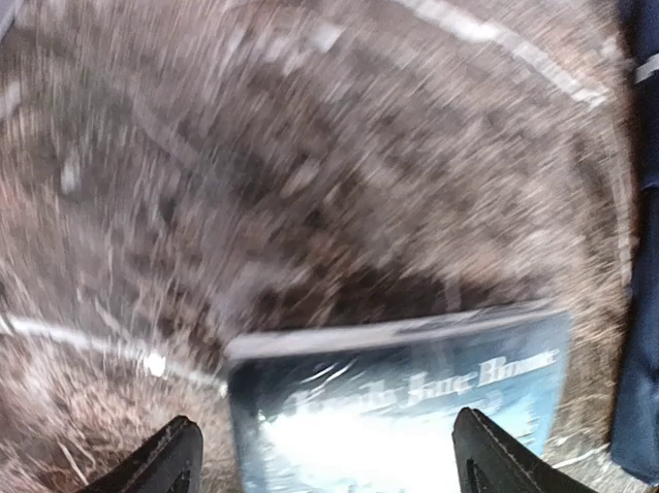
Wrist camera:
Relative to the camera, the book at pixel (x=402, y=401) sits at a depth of 0.115 m.
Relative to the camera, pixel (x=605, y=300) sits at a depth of 0.168 m.
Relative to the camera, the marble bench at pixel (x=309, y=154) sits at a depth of 0.118 m.
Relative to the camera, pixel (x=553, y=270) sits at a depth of 0.152 m.
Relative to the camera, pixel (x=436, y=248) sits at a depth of 0.134 m.
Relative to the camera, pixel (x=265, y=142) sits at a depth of 0.114 m.
